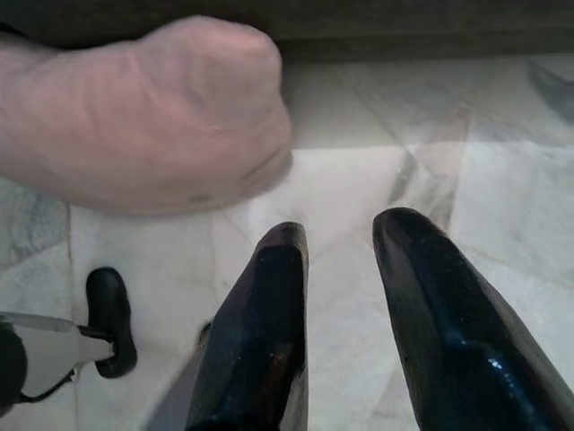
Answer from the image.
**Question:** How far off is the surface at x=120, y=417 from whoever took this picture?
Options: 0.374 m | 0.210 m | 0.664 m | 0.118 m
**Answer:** 0.664 m

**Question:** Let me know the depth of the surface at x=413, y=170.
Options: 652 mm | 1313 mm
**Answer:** 652 mm

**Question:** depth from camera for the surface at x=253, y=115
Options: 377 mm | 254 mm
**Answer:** 377 mm

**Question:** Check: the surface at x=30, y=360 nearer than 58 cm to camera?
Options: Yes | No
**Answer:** Yes

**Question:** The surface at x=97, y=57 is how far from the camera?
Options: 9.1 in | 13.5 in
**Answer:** 13.5 in

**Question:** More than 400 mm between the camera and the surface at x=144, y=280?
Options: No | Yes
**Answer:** Yes

